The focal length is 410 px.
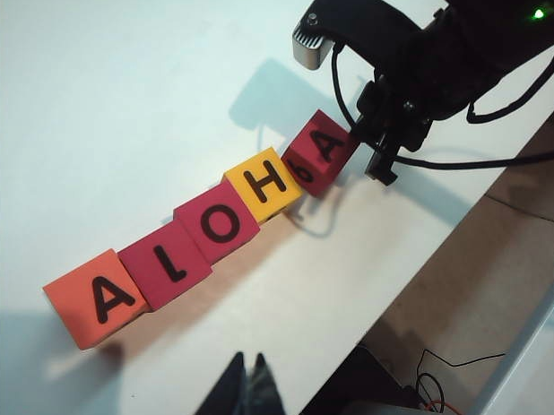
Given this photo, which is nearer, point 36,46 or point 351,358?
point 36,46

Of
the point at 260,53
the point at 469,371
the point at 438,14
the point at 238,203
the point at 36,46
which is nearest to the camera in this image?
the point at 438,14

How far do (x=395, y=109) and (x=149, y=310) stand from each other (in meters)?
0.245

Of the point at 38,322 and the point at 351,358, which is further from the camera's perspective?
the point at 351,358

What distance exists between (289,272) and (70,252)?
0.614 feet

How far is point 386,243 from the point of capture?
1.356 feet

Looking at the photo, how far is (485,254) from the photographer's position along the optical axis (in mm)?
1336

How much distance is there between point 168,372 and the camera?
0.334 meters

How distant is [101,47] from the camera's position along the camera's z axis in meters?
0.392

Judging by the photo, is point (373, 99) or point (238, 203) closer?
point (373, 99)

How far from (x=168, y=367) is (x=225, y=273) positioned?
0.087m

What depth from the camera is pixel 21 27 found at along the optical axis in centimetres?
37.8

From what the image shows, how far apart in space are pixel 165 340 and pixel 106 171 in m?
0.154

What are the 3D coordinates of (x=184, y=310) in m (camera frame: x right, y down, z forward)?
(-0.079, 0.088, 0.349)

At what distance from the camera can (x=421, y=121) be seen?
30.0 cm

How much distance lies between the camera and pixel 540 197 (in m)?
1.459

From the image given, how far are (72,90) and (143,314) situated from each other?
0.211 meters

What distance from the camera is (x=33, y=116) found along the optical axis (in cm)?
36.1

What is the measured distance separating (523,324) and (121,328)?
4.495 feet

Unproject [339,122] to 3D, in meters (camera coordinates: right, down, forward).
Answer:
(0.067, -0.092, 0.437)

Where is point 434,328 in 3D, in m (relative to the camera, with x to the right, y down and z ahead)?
(0.475, 0.365, 1.221)

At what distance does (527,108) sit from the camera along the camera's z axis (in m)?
0.514

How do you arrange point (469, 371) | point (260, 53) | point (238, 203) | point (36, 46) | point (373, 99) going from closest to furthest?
point (373, 99), point (238, 203), point (36, 46), point (260, 53), point (469, 371)
